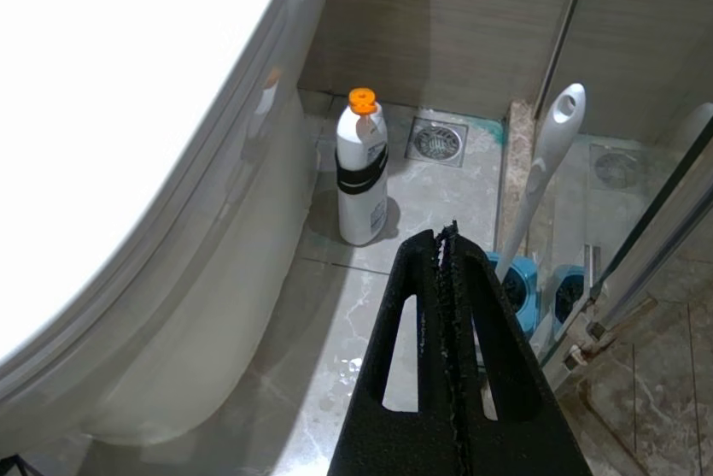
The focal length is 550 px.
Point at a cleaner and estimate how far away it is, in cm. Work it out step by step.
Location: (359, 173)
Endpoints: (336, 167), (387, 167)
Span in the image = 387 − 336 = 51 px
Actual span ≈ 6.8 cm
Depth = focal length × actual span / span in the image = 550 × 6.8 / 51 = 73.3 cm
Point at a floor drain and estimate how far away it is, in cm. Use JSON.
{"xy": [438, 141], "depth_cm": 96.5}
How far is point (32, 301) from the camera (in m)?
0.32
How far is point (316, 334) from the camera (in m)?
0.78
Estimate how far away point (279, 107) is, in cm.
50.2
